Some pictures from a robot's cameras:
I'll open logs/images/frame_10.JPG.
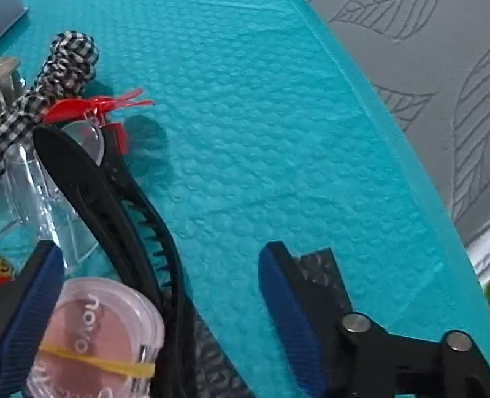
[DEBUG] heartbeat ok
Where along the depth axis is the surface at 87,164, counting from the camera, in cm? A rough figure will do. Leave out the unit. 11
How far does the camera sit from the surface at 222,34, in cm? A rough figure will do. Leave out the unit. 22
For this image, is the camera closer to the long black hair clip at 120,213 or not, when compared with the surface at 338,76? Yep
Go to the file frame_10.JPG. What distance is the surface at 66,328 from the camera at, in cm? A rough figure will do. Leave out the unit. 11
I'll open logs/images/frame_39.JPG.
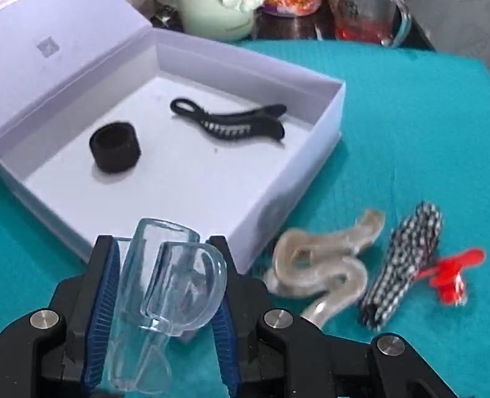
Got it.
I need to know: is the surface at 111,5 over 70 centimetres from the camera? Nope
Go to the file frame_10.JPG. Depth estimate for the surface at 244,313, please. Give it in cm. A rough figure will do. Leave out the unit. 14
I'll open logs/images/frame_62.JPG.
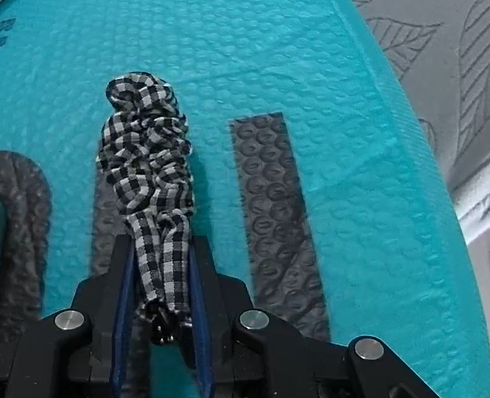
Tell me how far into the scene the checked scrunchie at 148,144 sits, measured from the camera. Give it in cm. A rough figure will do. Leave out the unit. 12
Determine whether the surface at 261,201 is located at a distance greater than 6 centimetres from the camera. Yep
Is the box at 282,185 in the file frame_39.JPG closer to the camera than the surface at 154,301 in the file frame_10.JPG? Nope
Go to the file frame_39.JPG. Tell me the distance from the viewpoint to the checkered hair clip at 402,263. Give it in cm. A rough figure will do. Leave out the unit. 23
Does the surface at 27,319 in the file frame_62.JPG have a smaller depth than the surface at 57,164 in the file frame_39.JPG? Yep
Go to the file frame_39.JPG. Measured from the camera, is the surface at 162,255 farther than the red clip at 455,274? Nope
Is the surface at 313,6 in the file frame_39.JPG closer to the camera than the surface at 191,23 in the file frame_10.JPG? Nope
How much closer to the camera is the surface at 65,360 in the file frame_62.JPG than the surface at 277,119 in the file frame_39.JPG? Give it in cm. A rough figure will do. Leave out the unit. 25
